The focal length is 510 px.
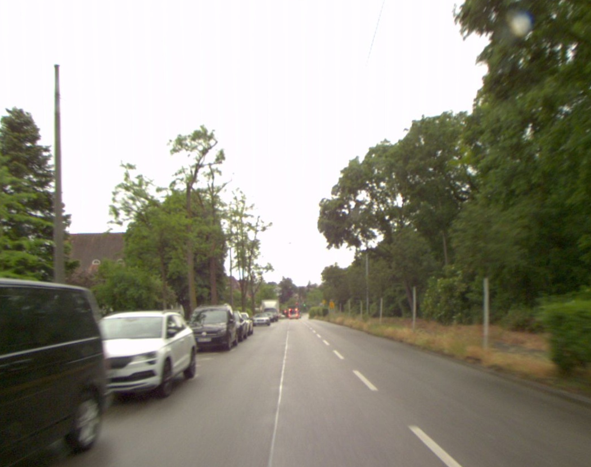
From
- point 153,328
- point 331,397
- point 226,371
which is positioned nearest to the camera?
point 331,397

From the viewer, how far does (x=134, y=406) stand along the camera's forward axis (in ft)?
29.0

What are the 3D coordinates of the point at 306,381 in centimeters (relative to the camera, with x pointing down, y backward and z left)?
(335, -1121, -26)

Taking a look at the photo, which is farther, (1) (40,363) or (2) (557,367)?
(2) (557,367)

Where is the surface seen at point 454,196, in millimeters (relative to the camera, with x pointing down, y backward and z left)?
(-3135, -48509, -14765)

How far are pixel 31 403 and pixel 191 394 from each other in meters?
5.63

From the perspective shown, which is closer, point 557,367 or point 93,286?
point 557,367

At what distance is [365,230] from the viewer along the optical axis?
1926 inches

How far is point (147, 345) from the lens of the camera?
30.7ft

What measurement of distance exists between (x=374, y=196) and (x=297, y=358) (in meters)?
36.8

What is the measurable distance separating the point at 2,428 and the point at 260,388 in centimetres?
694

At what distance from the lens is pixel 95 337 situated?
20.4 ft

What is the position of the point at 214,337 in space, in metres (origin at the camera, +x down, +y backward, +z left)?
(3.94, -18.80, 3.02)

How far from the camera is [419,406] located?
813 cm

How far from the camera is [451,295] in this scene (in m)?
34.7

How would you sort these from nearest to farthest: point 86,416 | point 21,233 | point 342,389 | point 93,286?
point 86,416
point 342,389
point 93,286
point 21,233

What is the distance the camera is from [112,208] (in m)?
21.5

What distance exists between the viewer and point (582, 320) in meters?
8.63

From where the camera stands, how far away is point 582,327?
8555mm

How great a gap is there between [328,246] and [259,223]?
9.86 meters

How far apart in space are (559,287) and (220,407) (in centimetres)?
2106

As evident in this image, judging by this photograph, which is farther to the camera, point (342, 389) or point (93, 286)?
point (93, 286)

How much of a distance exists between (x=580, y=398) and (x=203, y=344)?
13347 millimetres
